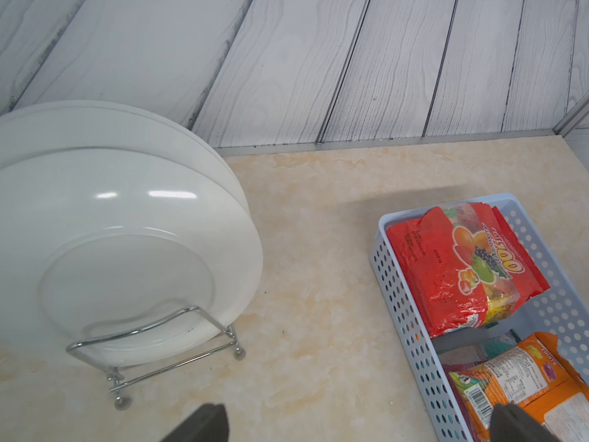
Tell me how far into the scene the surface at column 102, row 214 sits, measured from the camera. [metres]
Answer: 0.211 m
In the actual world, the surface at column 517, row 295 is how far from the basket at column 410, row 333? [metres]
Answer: 0.133 m
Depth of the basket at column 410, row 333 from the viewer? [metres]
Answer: 0.327 m
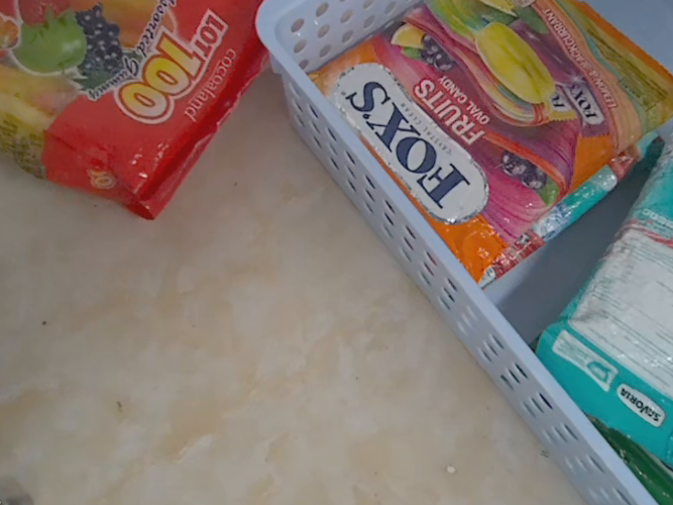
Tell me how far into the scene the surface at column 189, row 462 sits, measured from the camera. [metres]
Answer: 0.318 m
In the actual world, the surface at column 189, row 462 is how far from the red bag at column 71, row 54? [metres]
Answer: 0.188 m
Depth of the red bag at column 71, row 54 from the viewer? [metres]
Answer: 0.328 m
